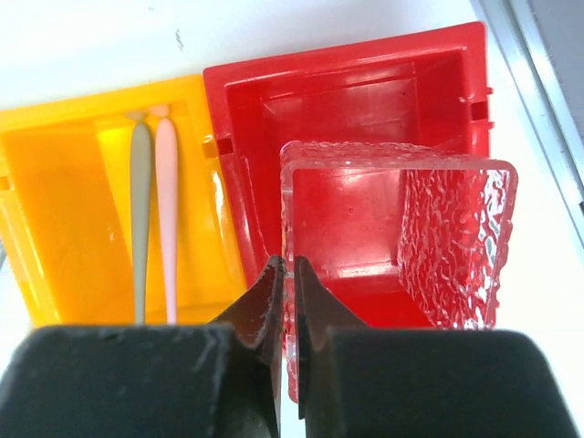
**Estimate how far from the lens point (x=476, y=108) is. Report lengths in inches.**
5.8 in.

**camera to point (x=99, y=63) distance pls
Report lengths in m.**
The camera is 0.236 m from point (x=99, y=63).

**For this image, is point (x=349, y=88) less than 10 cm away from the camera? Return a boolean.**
false

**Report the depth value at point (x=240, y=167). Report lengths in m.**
Somewhere near 0.165 m.

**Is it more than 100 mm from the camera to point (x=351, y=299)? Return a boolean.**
true

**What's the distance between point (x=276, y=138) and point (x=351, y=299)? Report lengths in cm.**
It's about 11.8 cm.

